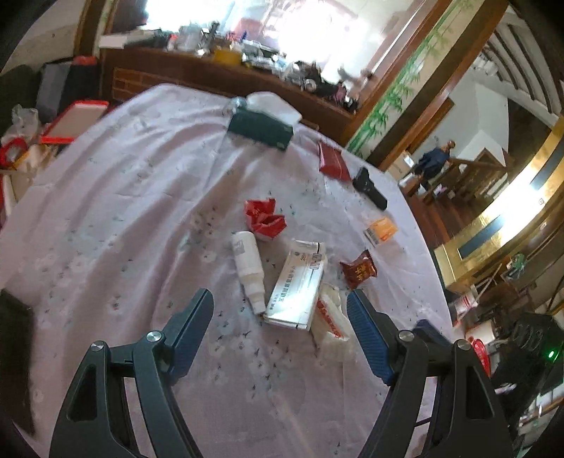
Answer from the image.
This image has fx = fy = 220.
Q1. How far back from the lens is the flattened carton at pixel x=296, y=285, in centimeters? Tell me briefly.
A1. The distance from the camera to the flattened carton at pixel x=296, y=285 is 25.5 centimeters.

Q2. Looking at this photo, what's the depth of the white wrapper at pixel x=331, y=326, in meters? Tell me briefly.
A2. Measured from the camera, the white wrapper at pixel x=331, y=326 is 0.230 meters away.

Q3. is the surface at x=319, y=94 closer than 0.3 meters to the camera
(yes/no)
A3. no

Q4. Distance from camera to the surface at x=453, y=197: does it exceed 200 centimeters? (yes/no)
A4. yes

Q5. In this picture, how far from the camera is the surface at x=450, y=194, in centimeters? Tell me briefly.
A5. The surface at x=450, y=194 lies at roughly 263.3 centimeters from the camera.

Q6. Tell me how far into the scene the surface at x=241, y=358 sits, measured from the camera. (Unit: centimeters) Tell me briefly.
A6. From where the picture was taken, the surface at x=241, y=358 is about 19.7 centimeters away.

